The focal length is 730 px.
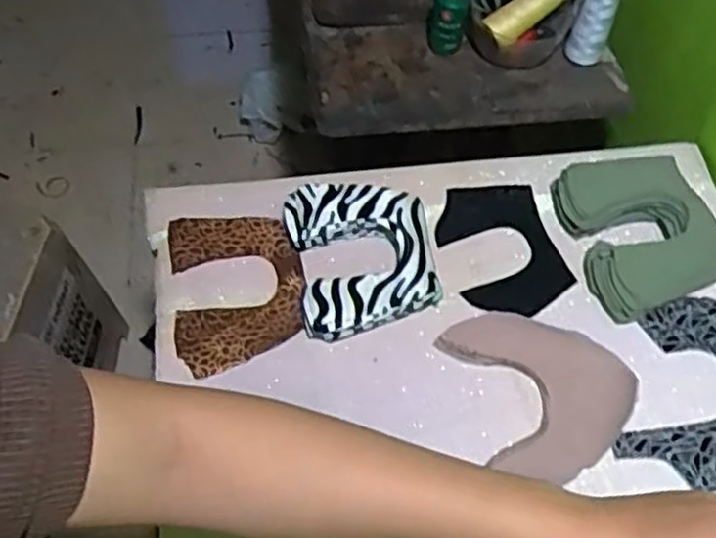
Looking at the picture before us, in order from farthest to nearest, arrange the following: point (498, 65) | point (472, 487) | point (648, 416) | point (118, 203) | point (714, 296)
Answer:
point (118, 203), point (498, 65), point (714, 296), point (648, 416), point (472, 487)

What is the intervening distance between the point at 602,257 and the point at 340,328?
26.4 centimetres

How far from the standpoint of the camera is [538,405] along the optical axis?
2.106ft

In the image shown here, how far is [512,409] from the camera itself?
2.110 feet

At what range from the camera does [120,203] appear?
66.03 inches

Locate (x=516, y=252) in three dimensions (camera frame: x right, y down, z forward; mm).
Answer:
(162, -17, 746)

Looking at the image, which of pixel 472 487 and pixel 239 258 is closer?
pixel 472 487

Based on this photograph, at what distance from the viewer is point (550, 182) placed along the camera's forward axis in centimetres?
79.2

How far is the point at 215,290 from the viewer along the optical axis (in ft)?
2.321

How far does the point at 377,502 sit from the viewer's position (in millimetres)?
350

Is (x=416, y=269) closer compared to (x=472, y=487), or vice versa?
(x=472, y=487)

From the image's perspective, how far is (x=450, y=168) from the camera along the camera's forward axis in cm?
79.8

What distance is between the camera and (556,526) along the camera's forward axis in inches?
13.31

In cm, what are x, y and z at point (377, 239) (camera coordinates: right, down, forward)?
(1.9, -3.1, 74.6)

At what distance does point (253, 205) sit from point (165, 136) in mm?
1104

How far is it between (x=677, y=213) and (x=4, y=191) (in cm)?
144.3

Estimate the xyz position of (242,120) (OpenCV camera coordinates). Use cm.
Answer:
(-27.5, -35.2, 173.1)

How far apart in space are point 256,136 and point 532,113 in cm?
99.3

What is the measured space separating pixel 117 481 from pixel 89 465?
2.7 centimetres

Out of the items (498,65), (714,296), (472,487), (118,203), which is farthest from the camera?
(118,203)

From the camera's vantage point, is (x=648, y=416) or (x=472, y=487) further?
(x=648, y=416)

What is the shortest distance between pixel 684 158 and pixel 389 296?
14.39 inches

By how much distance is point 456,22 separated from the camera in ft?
2.864
